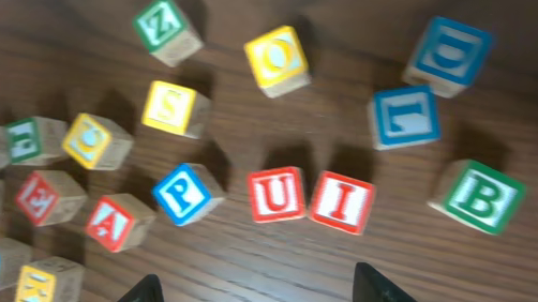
1. In a horizontally flipped copy of this photo, which side of the red-framed cube near (x=343, y=194) would the yellow-faced cube near (x=177, y=107) be on: left or right?
Right.
2. Which of the image's two halves, right or left, should you print if you want the yellow-faced cube near (x=177, y=107) in the print?
Left.
